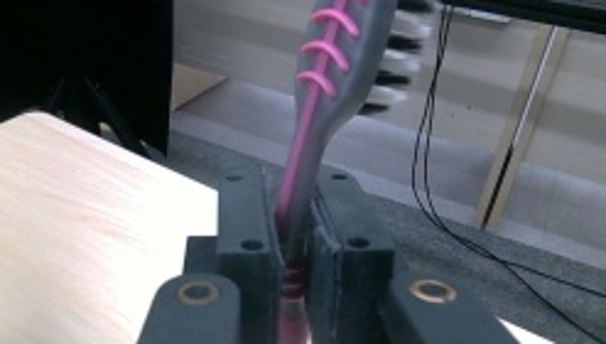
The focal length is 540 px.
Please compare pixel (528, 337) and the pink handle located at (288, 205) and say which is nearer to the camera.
Closer: the pink handle located at (288, 205)
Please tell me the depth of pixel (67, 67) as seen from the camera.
It's roughly 153.7 cm from the lens.
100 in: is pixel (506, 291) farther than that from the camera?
no
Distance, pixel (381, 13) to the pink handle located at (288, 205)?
Just about 3.5 cm.
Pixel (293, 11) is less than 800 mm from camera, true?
no
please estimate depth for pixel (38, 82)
I'd say 148.8 cm.
